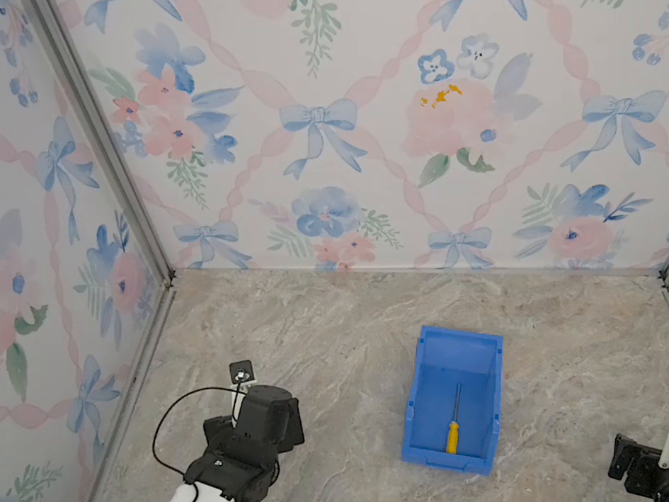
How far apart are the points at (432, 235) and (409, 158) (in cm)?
20.1
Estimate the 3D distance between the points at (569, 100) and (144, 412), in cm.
97.0
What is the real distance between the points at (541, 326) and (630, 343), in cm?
18.3
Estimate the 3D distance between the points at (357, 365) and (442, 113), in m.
0.504
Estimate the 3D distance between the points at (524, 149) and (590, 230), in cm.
26.9
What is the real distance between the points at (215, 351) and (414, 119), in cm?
60.3
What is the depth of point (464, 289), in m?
1.199
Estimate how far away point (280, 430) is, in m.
0.671
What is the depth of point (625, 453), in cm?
76.0
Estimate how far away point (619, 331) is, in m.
1.125
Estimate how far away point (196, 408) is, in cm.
100.9
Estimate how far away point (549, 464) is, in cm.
93.5
